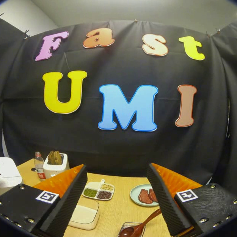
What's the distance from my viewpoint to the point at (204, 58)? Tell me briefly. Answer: 68.3 cm or so.
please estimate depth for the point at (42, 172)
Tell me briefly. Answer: 49.2 cm from the camera.
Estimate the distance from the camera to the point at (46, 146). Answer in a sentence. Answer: The camera is 73.9 cm from the point at (46, 146).
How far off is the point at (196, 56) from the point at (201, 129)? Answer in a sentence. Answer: That's roughly 63.8 cm.
